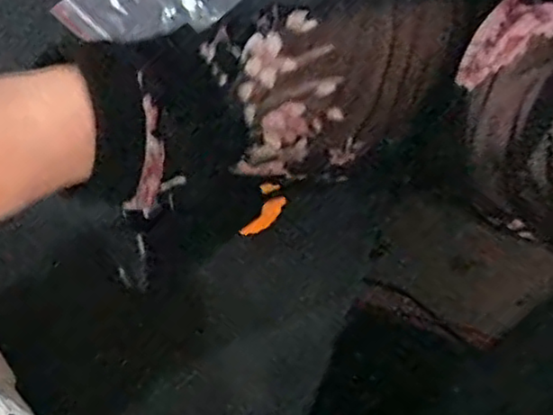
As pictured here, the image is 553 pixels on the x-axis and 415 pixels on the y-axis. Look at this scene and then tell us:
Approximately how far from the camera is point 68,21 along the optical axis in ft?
1.252

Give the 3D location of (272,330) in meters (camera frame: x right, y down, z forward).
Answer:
(-0.003, 0.062, 0.346)

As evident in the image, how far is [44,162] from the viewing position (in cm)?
21.7

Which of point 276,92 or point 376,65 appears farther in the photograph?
point 376,65

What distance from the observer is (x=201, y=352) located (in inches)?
13.61

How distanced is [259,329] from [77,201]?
0.365 feet

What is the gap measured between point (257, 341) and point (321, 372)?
0.113ft

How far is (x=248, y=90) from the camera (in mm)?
264

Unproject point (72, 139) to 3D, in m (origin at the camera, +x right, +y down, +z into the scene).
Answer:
(-0.067, -0.023, 0.221)

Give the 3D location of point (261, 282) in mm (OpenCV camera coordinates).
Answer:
(-8, 37, 344)

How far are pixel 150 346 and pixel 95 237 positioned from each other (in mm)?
62

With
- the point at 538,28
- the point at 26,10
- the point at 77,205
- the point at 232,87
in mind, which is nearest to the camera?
the point at 232,87

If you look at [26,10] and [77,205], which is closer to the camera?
[77,205]

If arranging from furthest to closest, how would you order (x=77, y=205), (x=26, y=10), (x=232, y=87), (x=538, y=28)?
(x=26, y=10) > (x=77, y=205) > (x=538, y=28) > (x=232, y=87)

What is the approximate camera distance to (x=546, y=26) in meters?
0.287

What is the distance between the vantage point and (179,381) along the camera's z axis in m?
0.342

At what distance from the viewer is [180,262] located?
0.344 m

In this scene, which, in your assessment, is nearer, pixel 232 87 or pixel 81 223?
pixel 232 87

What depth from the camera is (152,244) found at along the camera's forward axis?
1.119ft

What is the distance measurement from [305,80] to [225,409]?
0.552 feet

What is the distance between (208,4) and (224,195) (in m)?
0.128

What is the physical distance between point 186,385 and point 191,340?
0.023 m

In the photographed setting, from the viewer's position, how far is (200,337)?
34.6 centimetres
